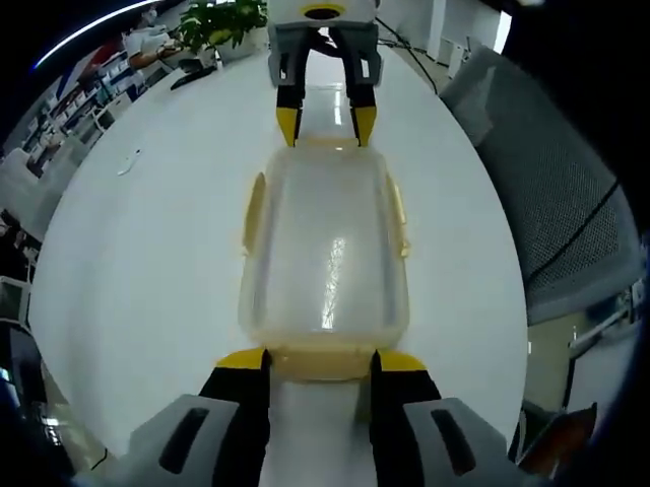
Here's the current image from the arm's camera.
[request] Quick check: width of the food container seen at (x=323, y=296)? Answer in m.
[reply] Just about 0.116 metres.
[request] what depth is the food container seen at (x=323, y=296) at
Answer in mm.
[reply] 139 millimetres from the camera.
